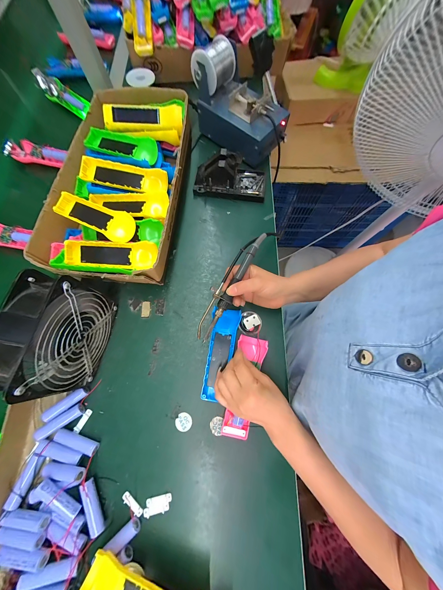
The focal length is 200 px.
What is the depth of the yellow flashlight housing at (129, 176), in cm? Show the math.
Opposite edges: (79, 168), (168, 184)
True size across the line of sight ≈ 17.0 cm
Size in the image = √((168 − 79)² + (184 − 168)²) = 90 px
Distance from the camera = focal length × true size ÷ size in the image = 200 × 17.0 ÷ 90 = 37.8 cm
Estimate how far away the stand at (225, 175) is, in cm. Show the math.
Opposite edges: (195, 178), (265, 178)
True size across the line of sight ≈ 15.3 cm
Size in the image = 265 − 195 = 70 px
Distance from the camera = focal length × true size ÷ size in the image = 200 × 15.3 ÷ 70 = 43.7 cm
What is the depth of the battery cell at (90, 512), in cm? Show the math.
Opposite edges: (86, 481), (99, 536)
True size across the line of sight ≈ 8.1 cm
Size in the image = √((99 − 86)² + (536 − 481)²) = 57 px
Distance from the camera = focal length × true size ÷ size in the image = 200 × 8.1 ÷ 57 = 28.4 cm
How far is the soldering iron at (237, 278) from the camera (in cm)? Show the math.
Opposite edges: (267, 232), (197, 338)
True size across the line of sight ≈ 20.4 cm
Size in the image = √((267 − 197)² + (338 − 232)²) = 127 px
Distance from the camera = focal length × true size ÷ size in the image = 200 × 20.4 ÷ 127 = 32.1 cm
